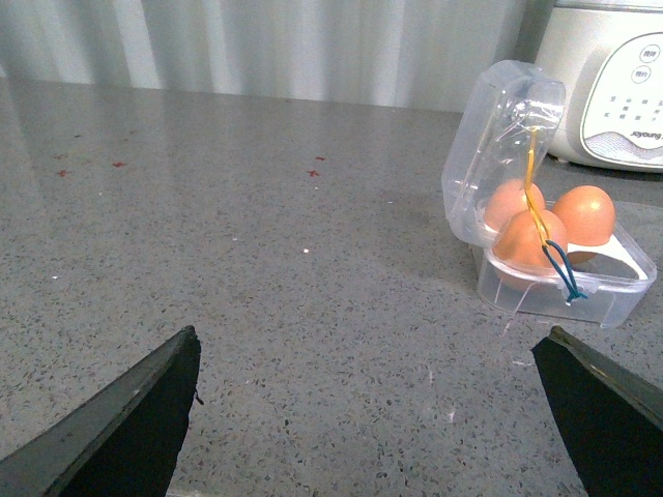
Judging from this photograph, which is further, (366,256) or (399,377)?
(366,256)

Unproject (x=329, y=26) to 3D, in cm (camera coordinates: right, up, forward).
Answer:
(-0.2, 38.2, 68.6)

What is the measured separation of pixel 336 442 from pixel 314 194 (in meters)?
0.27

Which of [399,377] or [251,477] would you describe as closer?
[251,477]

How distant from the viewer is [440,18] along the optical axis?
66.6 centimetres

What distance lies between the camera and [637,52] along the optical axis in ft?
1.38

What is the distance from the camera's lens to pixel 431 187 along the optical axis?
1.422 ft

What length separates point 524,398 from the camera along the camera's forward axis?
0.21 meters

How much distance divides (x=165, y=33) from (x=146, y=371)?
791 mm

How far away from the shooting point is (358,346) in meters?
0.24

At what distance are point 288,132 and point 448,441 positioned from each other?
1.574 feet

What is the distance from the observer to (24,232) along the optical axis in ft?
1.05

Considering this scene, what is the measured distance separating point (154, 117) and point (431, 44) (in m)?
0.46

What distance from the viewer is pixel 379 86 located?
72.7 centimetres

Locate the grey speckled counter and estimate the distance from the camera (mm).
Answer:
(260,260), 304 mm

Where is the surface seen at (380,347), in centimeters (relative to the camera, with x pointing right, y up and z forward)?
(2.8, -5.3, 23.6)

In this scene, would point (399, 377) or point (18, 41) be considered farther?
point (18, 41)

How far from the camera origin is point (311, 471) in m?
0.17
